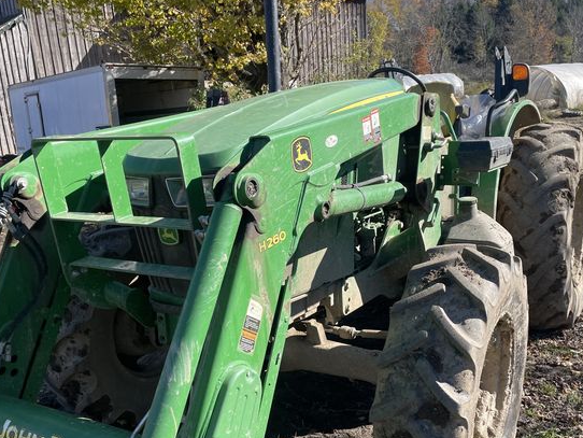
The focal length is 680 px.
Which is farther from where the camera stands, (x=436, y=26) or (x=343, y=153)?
(x=436, y=26)

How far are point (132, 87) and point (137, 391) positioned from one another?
16.2 meters

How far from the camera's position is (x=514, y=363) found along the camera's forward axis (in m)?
3.34

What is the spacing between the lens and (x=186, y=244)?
294 cm

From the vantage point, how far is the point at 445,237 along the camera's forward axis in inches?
146

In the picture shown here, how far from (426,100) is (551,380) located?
2.13 metres

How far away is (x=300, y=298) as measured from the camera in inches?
119

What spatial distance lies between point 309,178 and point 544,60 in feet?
226

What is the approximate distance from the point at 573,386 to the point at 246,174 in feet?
9.98

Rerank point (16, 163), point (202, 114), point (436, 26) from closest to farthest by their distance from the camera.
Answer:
point (16, 163)
point (202, 114)
point (436, 26)

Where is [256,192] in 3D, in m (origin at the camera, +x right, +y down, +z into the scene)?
(-0.12, -0.09, 2.38)

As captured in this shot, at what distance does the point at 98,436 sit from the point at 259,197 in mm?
1125

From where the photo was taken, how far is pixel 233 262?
235 cm

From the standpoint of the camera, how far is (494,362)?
338 cm

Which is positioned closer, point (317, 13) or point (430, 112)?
point (430, 112)

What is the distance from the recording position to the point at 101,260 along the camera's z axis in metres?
2.97

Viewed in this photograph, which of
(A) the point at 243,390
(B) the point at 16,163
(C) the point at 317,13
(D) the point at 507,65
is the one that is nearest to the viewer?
(A) the point at 243,390

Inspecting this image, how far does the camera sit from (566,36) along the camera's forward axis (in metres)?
71.1

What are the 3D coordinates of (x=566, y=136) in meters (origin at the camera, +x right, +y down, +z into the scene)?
(2.11, -0.64, 5.14)

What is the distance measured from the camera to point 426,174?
3.69 meters

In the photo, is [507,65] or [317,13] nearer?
[507,65]

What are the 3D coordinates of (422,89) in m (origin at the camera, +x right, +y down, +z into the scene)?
(0.84, -0.83, 4.35)

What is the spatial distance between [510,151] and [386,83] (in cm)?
83
